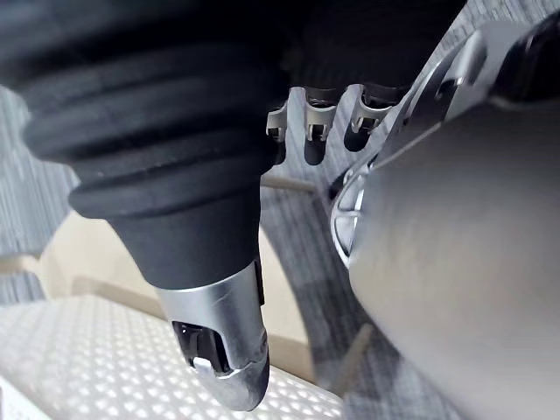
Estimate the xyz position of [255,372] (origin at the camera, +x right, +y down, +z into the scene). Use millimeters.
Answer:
(-6, 46, 79)

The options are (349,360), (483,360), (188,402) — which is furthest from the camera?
(349,360)

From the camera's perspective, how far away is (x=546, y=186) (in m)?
0.063

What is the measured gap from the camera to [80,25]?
1.62 inches

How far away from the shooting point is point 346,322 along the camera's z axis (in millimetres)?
576

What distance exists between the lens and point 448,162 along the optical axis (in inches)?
3.45

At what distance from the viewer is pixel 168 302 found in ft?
0.228

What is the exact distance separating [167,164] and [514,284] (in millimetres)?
91

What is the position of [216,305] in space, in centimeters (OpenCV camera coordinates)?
(-1.4, 2.1, 6.5)

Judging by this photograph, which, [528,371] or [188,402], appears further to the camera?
[188,402]

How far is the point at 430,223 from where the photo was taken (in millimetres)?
92

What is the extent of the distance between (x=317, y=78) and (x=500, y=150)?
2.20 inches

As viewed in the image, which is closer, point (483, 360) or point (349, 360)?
point (483, 360)

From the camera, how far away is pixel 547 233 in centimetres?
6.2

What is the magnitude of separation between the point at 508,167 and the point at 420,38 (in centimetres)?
4.3

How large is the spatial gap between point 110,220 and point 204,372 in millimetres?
48

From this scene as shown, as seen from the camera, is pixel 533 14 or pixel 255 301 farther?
pixel 533 14

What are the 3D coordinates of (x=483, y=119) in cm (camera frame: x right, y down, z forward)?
(6.2, -3.0, 7.9)

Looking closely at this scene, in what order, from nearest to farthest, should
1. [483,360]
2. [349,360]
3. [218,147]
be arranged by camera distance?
[218,147] < [483,360] < [349,360]

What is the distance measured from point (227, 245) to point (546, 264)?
7.7cm

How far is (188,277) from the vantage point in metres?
0.063

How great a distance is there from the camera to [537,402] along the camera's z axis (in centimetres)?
6.5
